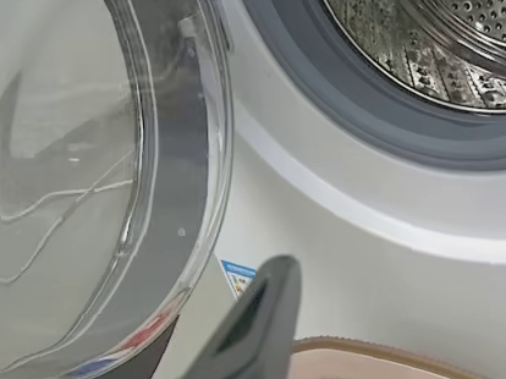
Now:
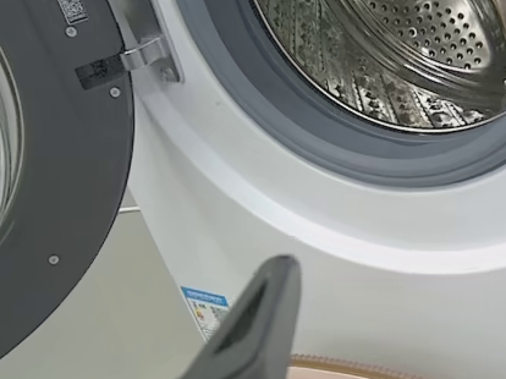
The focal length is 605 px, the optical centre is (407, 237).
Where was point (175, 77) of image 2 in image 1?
[226, 44]
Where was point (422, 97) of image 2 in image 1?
[474, 74]
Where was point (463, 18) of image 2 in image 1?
out of view
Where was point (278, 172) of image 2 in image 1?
[327, 149]
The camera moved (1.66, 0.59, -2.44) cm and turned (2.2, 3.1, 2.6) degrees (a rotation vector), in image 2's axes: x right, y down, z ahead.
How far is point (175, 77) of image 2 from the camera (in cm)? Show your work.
In image 1: (226, 44)
Lens distortion: small
Corrected for the turn = (226, 44) rotated by (-2.2, -3.1, -2.6) degrees = (184, 75)
Parallax in x = 184 - 175 = 9 px, too small to triangulate
Depth ≈ 54.0 cm
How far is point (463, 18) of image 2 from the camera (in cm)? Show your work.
In image 1: out of view, so can't triangulate
Depth ≈ 79.8 cm
